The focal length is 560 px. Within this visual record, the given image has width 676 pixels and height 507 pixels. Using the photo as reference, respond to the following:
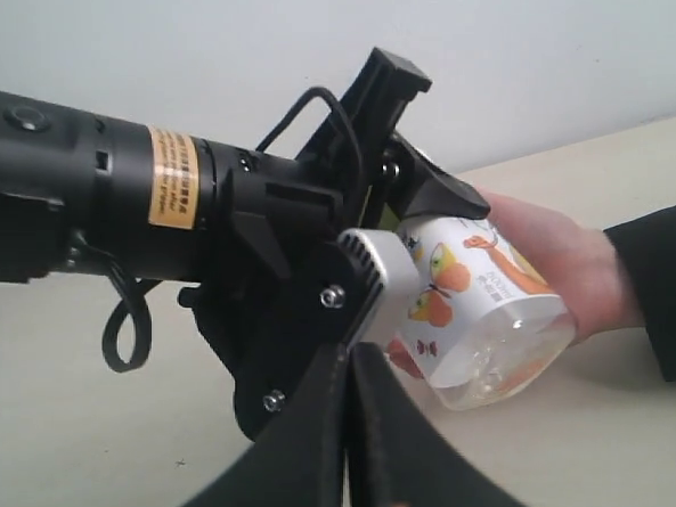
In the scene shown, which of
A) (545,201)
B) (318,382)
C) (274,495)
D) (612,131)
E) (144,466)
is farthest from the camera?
(612,131)

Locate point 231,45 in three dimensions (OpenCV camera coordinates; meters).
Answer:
(-0.122, -0.239, 0.639)

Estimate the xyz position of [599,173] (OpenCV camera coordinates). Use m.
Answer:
(0.260, -0.080, 0.557)

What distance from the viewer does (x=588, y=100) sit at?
0.61 metres

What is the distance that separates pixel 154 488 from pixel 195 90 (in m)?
0.45

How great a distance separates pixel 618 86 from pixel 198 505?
65.0 cm

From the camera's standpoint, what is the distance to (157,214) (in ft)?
0.62

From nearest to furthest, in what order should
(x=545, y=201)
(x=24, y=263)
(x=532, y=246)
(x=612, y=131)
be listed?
(x=24, y=263), (x=532, y=246), (x=545, y=201), (x=612, y=131)

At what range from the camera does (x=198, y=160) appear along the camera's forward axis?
20.0 centimetres

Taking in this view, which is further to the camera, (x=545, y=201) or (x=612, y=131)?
(x=612, y=131)

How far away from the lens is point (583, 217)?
0.51 m

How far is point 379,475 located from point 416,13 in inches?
23.16

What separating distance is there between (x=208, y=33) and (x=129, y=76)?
123 millimetres

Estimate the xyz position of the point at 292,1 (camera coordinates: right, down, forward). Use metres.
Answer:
(-0.049, -0.271, 0.597)

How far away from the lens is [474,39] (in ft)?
1.93

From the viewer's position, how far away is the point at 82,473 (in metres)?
0.48

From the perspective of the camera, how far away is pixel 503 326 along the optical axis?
200 mm

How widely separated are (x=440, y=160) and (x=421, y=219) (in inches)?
18.56

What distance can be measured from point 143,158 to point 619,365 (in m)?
0.32

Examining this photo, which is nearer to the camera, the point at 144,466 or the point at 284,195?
the point at 284,195

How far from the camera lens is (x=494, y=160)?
26.36 inches

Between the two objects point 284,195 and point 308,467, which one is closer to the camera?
point 308,467

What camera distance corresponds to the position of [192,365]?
0.55 m
